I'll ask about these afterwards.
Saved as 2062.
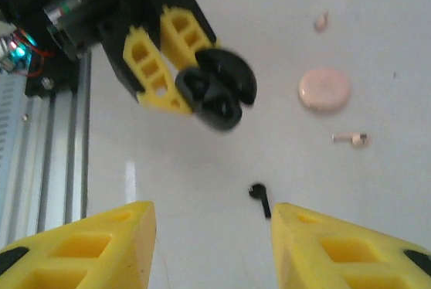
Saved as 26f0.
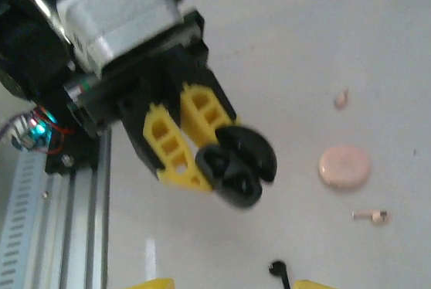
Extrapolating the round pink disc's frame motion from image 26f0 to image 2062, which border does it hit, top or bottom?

top

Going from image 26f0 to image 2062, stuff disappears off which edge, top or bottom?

top

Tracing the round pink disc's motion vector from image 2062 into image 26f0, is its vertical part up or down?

down

